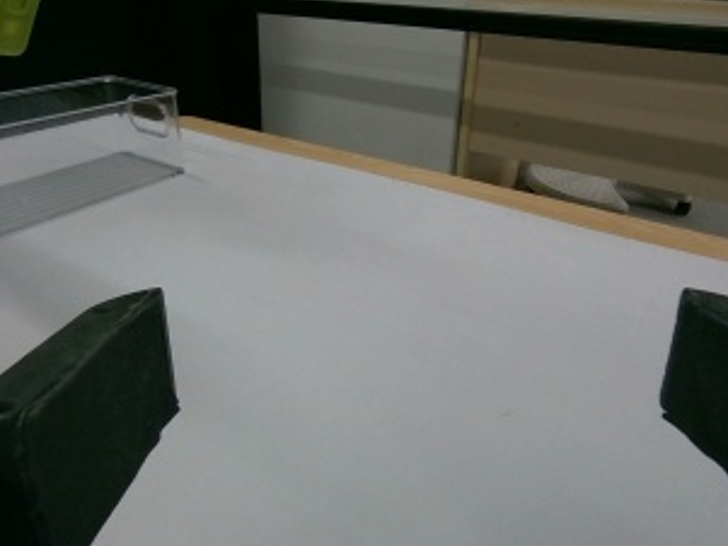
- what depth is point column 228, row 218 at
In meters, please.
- About 0.40 meters from the camera.
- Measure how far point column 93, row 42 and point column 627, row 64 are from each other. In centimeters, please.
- Looks like 127 centimeters.
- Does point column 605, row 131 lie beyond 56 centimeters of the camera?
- Yes
